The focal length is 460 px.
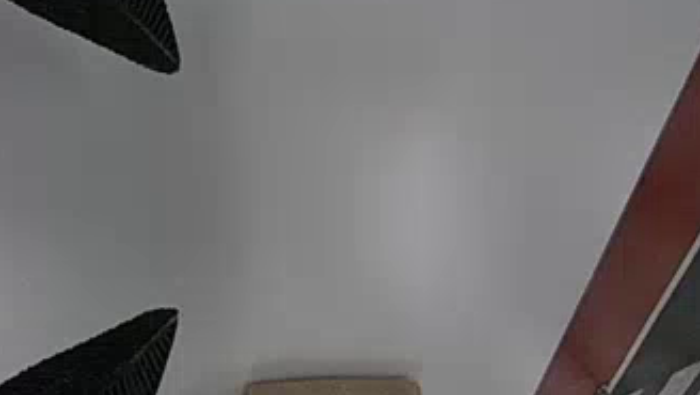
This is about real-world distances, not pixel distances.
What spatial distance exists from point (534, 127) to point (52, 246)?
12.15 inches

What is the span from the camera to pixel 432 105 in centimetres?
28.4

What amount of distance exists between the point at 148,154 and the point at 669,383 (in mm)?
4642

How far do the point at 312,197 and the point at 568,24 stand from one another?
20.2 centimetres

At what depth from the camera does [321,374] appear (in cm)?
37.8

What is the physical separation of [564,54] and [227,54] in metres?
0.22

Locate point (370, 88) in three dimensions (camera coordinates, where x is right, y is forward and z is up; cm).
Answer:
(1.2, 26.0, 6.2)

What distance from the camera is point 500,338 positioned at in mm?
474

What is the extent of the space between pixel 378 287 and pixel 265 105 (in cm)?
17.4

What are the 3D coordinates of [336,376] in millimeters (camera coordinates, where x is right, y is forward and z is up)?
(-11, 388, -150)

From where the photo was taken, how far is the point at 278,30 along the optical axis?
223 millimetres

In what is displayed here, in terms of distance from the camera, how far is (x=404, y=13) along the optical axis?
24.5 cm

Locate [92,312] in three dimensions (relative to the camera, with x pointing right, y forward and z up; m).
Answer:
(-0.143, 0.262, -0.064)

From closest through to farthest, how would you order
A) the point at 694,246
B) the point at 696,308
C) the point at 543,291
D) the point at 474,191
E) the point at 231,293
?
1. the point at 231,293
2. the point at 474,191
3. the point at 543,291
4. the point at 694,246
5. the point at 696,308

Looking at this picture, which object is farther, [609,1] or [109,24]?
[609,1]

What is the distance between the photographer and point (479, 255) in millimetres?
384

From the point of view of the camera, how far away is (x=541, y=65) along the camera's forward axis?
30.3cm

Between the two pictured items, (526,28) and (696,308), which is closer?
(526,28)

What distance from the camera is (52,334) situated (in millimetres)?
258

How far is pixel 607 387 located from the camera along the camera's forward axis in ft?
10.43

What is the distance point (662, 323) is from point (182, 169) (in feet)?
11.64

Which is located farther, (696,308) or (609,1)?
(696,308)

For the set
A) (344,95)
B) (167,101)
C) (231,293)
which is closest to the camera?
(167,101)
